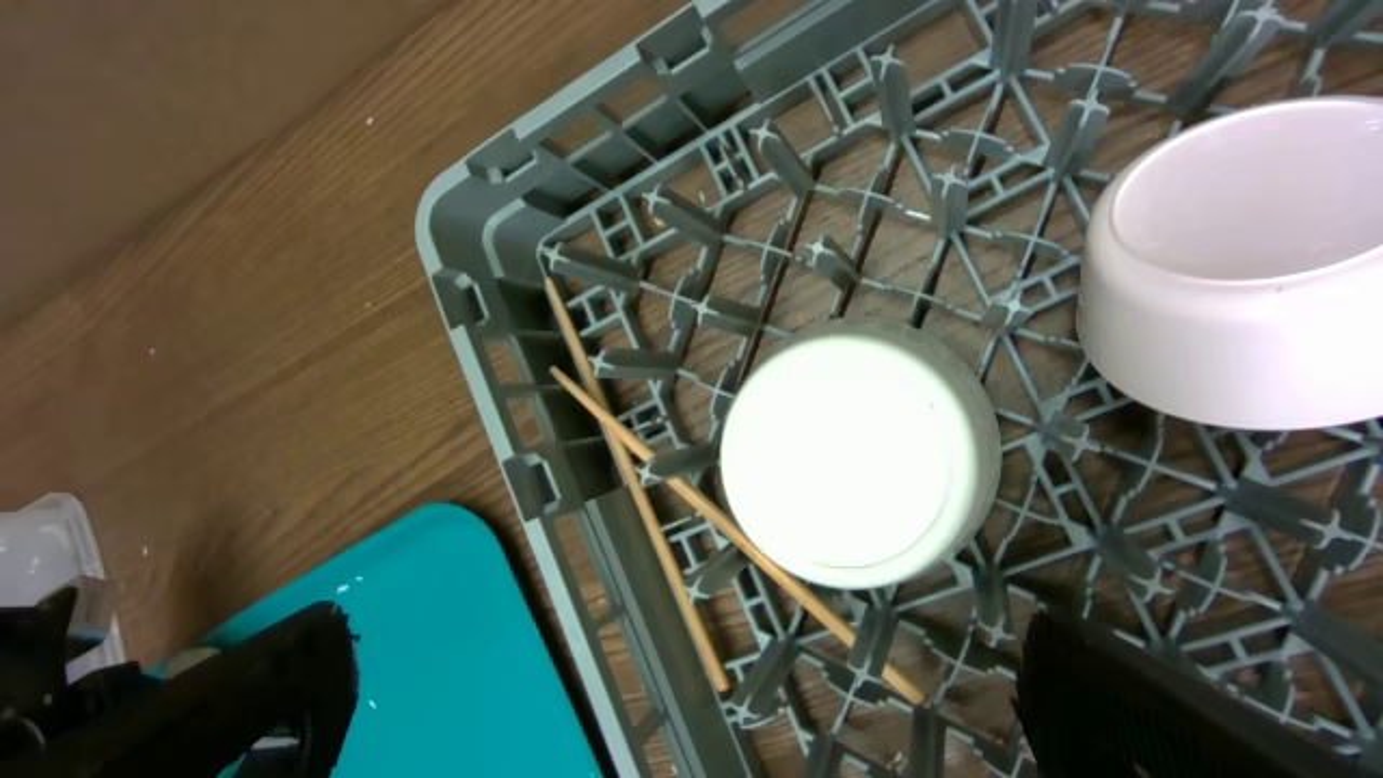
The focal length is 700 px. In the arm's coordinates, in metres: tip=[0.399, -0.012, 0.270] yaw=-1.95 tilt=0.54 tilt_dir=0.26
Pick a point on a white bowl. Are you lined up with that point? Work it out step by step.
White bowl: at (1232, 273)
Going straight down, the gripper lands at: (848, 479)
Offset right in the picture ≈ 0.114 m
Offset up in the picture ≈ 0.070 m
Picture right, in the arm's axes = (cos(yaw), sin(yaw)) = (cos(-1.95), sin(-1.95)) = (-0.370, -0.929)
Picture up, in the arm's axes = (-sin(yaw), cos(yaw)) = (0.929, -0.370)
Move = offset right × picture right + offset up × picture up = 0.114 × (-0.370, -0.929) + 0.070 × (0.929, -0.370) = (0.023, -0.132) m
Goal = tip + move = (0.399, -0.012) + (0.023, -0.132) = (0.422, -0.144) m
Length of the move = √(0.023² + (-0.132)²) = 0.134 m
Lined up (within 0.02 m)? 0.134 ≥ 0.02, so no
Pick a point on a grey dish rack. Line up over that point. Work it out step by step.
Grey dish rack: at (828, 158)
Going straight down, the gripper lands at: (848, 479)
Offset right in the picture ≈ -0.024 m
Offset up in the picture ≈ 0.151 m
Picture right, in the arm's axes = (cos(yaw), sin(yaw)) = (cos(-1.95), sin(-1.95)) = (-0.370, -0.929)
Picture up, in the arm's axes = (-sin(yaw), cos(yaw)) = (0.929, -0.370)
Move = offset right × picture right + offset up × picture up = -0.024 × (-0.370, -0.929) + 0.151 × (0.929, -0.370) = (0.149, -0.034) m
Goal = tip + move = (0.399, -0.012) + (0.149, -0.034) = (0.548, -0.046) m
Length of the move = √(0.149² + (-0.034)²) = 0.153 m
Lined up to begin with (within 0.02 m)? 0.153 ≥ 0.02, so no
